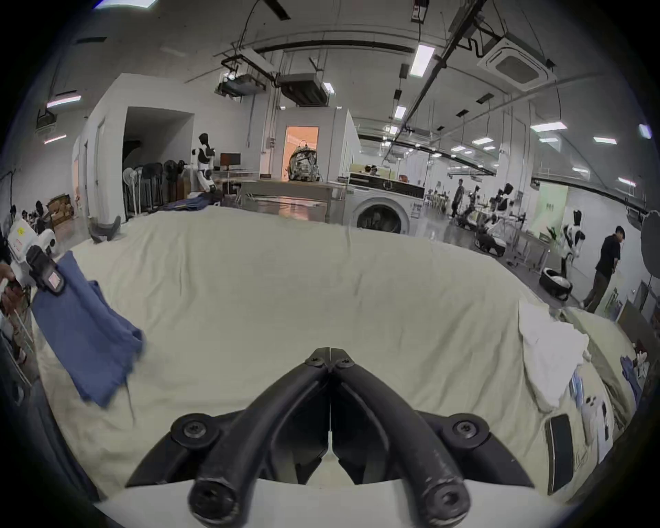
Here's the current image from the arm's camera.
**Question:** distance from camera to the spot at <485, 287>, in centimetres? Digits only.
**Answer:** 51.1

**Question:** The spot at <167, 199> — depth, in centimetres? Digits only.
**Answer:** 351.1

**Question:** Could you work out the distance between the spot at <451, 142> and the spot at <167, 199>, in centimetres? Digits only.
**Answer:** 989.7

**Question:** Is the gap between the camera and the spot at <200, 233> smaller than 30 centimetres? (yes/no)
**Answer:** no

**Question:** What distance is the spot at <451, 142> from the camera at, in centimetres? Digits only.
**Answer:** 598.4

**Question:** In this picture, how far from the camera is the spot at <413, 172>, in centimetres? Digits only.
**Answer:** 653.0

